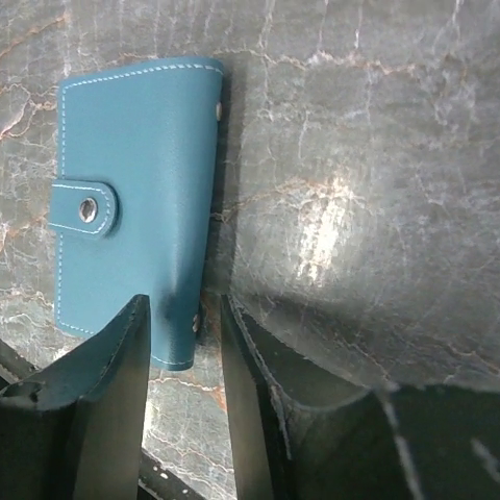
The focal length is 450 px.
1. If I wanted my jaws lined up with the wallet seen at (138, 111), how far would I slide sideways?
left 1.7 cm
2. Is the wallet seen at (138, 111) still farther away than 10 cm along the line the tool tip is pointing? Reply YES or NO.
NO
